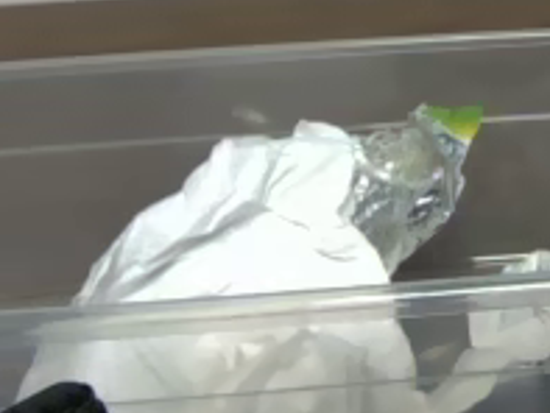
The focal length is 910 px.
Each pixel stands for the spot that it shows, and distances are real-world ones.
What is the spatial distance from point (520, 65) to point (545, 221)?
0.221ft

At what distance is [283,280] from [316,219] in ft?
0.070

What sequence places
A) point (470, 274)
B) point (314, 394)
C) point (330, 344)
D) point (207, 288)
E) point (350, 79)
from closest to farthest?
point (330, 344) < point (314, 394) < point (207, 288) < point (350, 79) < point (470, 274)

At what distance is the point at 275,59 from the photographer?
32.0 centimetres

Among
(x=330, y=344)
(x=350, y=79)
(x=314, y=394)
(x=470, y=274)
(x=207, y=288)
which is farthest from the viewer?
(x=470, y=274)

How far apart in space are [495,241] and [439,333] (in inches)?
4.91

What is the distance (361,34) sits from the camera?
1.782 ft

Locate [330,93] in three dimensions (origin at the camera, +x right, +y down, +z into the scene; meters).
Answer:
(0.020, -0.039, 0.322)

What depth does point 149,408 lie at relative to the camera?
0.853 feet

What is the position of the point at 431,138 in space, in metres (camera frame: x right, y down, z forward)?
(0.050, -0.022, 0.295)

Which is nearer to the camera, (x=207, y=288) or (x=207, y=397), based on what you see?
(x=207, y=397)

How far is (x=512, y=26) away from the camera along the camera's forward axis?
520mm

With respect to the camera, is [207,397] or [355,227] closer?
[207,397]

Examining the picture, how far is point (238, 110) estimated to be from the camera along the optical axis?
33.3cm

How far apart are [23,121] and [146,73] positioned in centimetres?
4.9

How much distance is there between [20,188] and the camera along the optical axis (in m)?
0.367

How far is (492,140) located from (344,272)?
0.076 metres

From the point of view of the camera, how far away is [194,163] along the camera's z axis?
348mm

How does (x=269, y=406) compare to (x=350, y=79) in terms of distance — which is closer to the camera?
(x=269, y=406)

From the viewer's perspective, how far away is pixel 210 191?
0.299 metres

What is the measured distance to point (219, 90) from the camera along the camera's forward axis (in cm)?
33.0

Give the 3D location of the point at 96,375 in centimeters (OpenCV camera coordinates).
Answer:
(-4.1, 4.1, 24.8)

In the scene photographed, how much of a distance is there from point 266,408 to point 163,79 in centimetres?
12.3
